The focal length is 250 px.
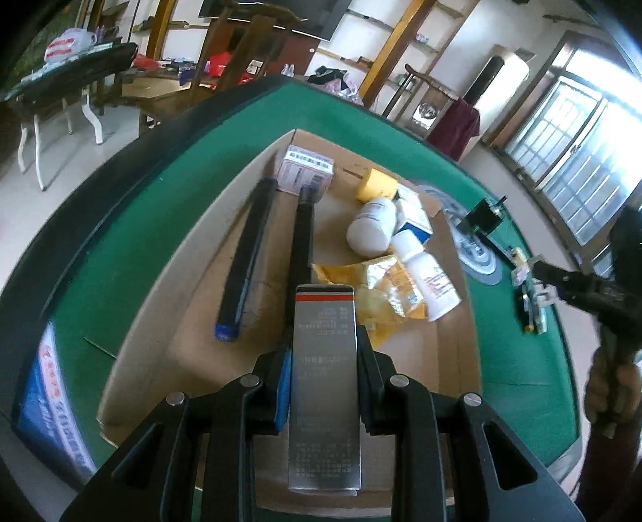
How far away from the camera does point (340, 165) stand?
0.827ft

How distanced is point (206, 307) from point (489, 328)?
0.966 feet

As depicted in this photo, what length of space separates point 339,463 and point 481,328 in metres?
0.244

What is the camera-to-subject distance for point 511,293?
0.325 meters

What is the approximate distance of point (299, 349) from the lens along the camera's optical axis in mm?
91

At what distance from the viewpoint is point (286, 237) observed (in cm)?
18.7

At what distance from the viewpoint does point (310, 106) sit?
430mm

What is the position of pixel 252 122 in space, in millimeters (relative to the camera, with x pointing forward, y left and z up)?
(289, 92, 188)

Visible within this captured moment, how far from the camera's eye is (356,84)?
1773mm

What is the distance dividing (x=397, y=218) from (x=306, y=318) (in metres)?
0.147

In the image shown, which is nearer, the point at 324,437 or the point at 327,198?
the point at 324,437

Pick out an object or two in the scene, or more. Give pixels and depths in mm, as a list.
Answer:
- silver box (325, 386): 81 mm
- cardboard box (453, 357): 164 mm
- crumpled yellow pouch (384, 289): 150 mm
- small pink-white carton (306, 170): 198 mm
- yellow cap (377, 190): 229 mm

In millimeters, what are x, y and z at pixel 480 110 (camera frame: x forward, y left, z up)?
(1421, -1273, 1229)

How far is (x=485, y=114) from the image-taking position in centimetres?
144.6

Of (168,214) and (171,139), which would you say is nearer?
(168,214)

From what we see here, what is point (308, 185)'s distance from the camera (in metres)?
0.208
